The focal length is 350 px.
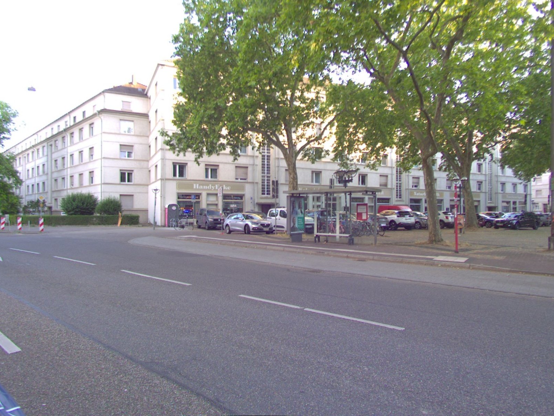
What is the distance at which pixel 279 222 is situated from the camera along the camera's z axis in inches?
955

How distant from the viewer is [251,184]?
39.9 meters

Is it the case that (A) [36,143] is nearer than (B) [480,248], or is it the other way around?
(B) [480,248]

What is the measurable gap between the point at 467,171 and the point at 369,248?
752 inches

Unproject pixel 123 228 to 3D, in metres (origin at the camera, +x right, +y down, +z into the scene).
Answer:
(-14.75, 1.94, 32.30)

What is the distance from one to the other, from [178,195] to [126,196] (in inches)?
395

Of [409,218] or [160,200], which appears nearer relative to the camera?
[409,218]

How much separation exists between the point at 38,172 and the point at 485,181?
7760cm

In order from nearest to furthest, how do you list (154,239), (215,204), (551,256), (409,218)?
1. (551,256)
2. (154,239)
3. (409,218)
4. (215,204)

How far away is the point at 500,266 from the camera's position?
1023 centimetres

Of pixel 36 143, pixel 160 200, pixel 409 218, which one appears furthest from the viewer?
pixel 36 143

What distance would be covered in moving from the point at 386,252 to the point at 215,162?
27821 mm

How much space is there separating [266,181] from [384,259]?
2982 centimetres

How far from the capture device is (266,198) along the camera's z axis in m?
40.9

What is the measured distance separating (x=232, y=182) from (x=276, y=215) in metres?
18.5

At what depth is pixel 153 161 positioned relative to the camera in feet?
127

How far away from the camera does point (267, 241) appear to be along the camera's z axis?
17999mm

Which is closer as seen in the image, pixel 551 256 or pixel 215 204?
pixel 551 256

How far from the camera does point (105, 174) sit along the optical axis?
4058 centimetres

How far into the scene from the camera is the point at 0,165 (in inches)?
1740

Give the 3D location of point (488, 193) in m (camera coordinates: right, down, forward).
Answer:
(36.26, -2.43, 61.37)

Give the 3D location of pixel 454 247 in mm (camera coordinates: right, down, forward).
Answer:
(7251, 1549, 14578)

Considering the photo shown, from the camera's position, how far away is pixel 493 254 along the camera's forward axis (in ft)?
40.3
